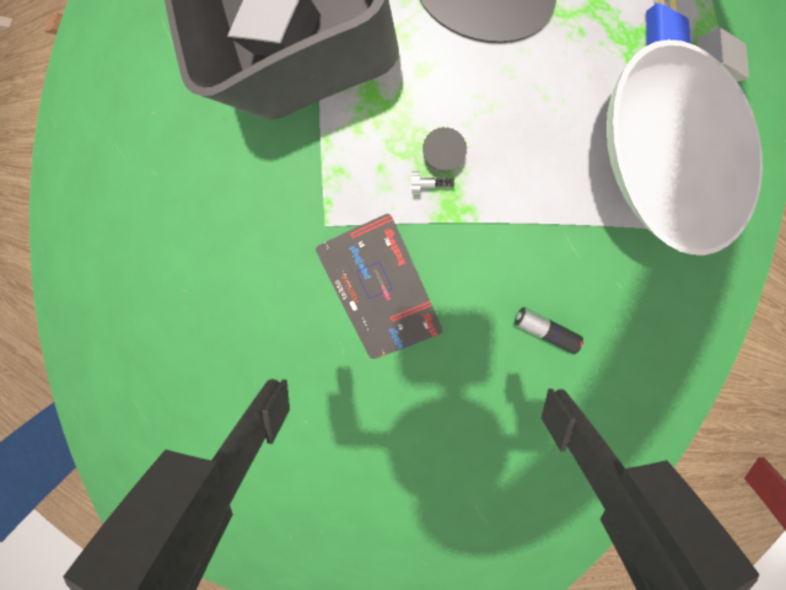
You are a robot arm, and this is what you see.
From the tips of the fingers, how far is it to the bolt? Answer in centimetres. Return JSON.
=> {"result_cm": 12.6}
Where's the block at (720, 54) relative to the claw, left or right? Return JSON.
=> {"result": "right"}
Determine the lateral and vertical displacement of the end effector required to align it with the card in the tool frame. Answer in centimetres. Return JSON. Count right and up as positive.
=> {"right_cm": -2.1, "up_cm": 2.2}
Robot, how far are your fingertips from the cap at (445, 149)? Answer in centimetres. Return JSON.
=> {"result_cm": 13.7}
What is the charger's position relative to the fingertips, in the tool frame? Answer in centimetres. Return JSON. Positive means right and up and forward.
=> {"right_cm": 16.9, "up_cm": 21.3, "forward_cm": 6.6}
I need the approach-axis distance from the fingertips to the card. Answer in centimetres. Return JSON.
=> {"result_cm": 10.5}
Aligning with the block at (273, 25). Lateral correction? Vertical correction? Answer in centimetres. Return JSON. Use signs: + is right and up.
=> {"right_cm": -7.8, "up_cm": 18.0}
